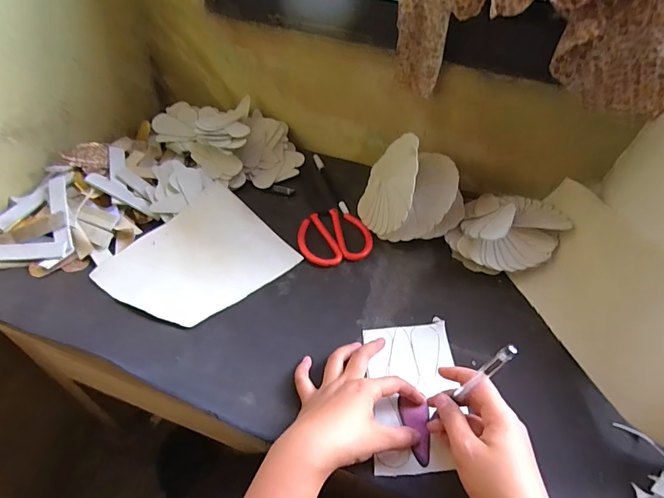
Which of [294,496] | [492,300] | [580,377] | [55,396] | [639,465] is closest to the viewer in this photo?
[294,496]

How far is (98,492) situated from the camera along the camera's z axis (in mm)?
756

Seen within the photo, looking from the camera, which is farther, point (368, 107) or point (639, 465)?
point (368, 107)

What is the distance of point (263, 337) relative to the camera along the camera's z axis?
1.434 ft

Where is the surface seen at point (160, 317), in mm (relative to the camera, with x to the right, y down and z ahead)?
(-186, 74, 424)

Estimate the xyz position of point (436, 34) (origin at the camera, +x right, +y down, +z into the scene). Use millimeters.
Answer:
(132, -270, 495)

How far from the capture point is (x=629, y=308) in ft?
1.350

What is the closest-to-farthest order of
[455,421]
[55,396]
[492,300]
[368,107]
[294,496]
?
[294,496]
[455,421]
[492,300]
[368,107]
[55,396]

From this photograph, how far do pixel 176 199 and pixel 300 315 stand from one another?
24.4 centimetres

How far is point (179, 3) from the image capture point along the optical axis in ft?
1.924

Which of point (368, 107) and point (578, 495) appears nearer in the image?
point (578, 495)

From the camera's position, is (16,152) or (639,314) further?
(16,152)

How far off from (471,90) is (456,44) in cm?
11.2

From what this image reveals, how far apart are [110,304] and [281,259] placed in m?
0.199

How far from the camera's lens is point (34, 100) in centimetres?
50.6

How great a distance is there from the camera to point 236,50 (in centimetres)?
60.5

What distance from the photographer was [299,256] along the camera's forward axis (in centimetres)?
51.5

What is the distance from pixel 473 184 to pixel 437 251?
15.0cm

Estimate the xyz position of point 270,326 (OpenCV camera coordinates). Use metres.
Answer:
(-0.070, 0.089, 0.448)

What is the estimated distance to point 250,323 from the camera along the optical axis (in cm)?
44.5

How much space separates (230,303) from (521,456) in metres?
0.321

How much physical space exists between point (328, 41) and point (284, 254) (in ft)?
1.027

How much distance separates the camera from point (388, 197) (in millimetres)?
514
